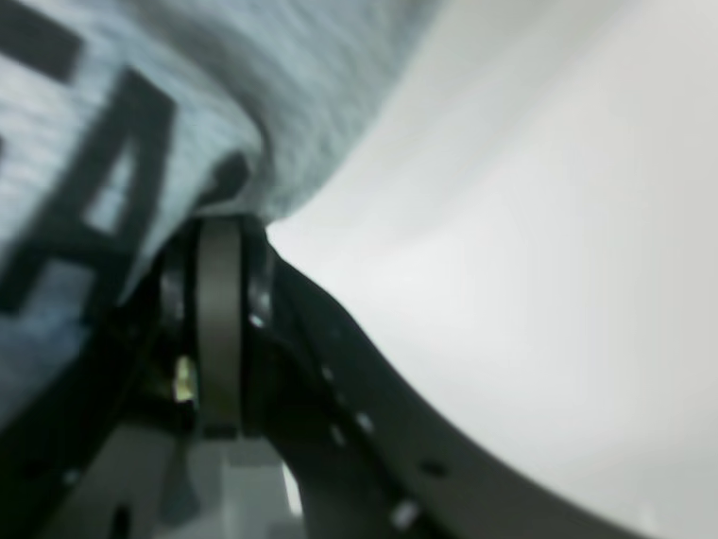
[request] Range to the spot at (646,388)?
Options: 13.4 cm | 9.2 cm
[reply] 13.4 cm
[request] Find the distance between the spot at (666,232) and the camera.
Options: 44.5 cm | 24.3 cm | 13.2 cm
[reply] 13.2 cm
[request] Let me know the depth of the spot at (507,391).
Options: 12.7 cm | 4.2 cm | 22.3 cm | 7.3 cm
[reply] 12.7 cm
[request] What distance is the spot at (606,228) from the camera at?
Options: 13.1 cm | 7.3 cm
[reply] 13.1 cm
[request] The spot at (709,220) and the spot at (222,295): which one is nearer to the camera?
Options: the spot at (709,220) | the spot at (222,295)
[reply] the spot at (222,295)
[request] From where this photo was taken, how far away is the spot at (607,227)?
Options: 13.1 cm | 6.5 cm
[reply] 13.1 cm
